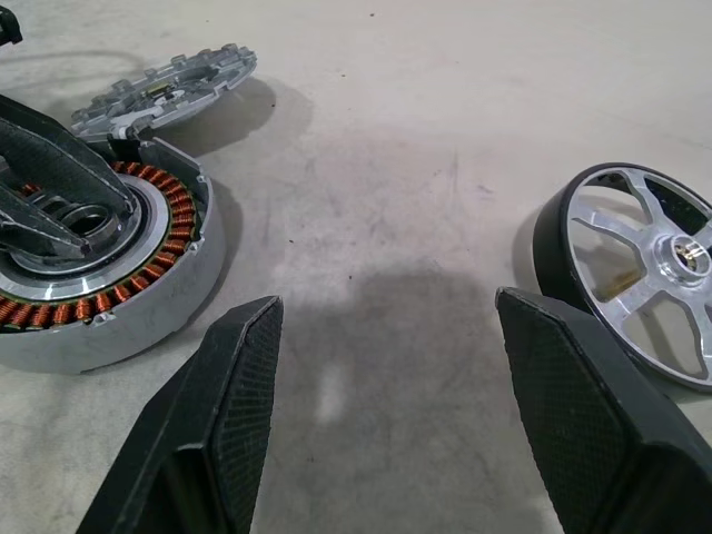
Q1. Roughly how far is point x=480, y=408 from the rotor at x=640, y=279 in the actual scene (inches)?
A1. 2.6 inches

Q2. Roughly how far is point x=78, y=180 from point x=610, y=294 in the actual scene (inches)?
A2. 7.2 inches

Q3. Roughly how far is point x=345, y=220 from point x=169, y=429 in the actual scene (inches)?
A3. 5.3 inches

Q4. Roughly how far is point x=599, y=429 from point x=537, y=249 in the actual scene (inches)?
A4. 3.6 inches

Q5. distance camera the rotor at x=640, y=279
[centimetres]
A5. 13.6 centimetres

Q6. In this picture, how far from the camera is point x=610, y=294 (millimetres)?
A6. 145 millimetres

